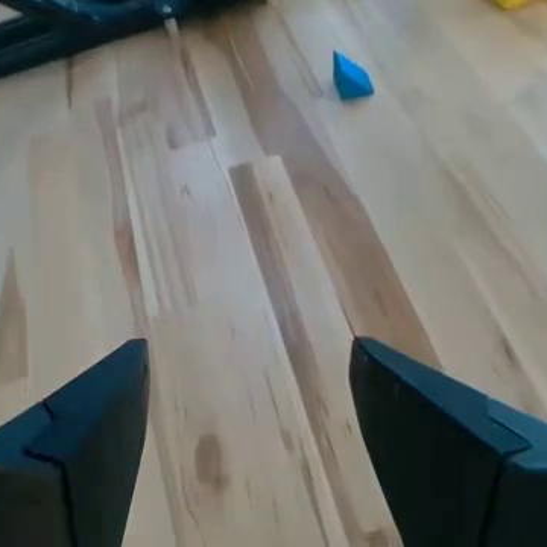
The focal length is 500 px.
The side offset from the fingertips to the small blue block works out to 0.11 metres to the right.
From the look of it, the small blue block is 0.41 metres from the camera.
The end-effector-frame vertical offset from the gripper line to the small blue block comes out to 0.06 metres up.
